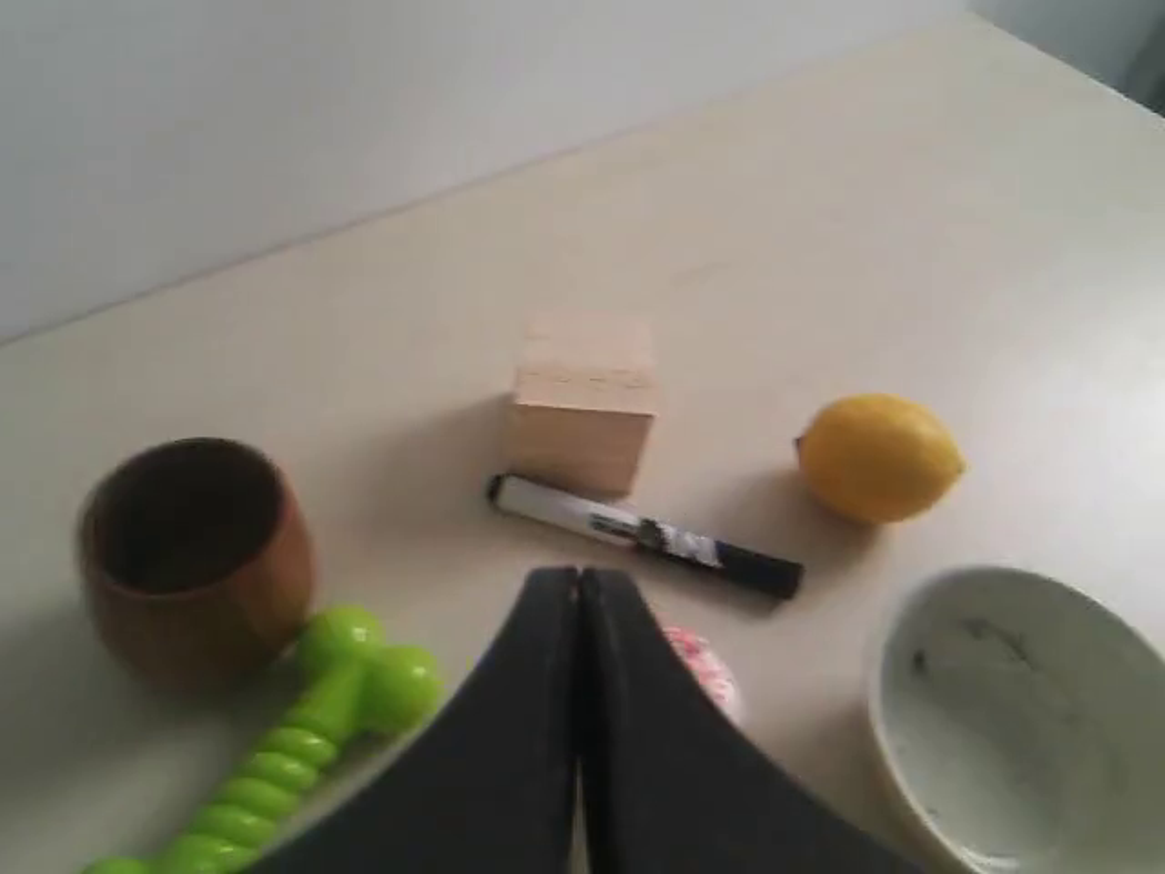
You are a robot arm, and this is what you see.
### Relative to the camera, where is the lemon? Axes are x right, y up, z backward; units are mm.
(128, -25, -383)

### Where would the green bone toy be in the camera's coordinate system (x right, y up, z backward)? Give x, y, z in mm.
(-70, -101, -313)

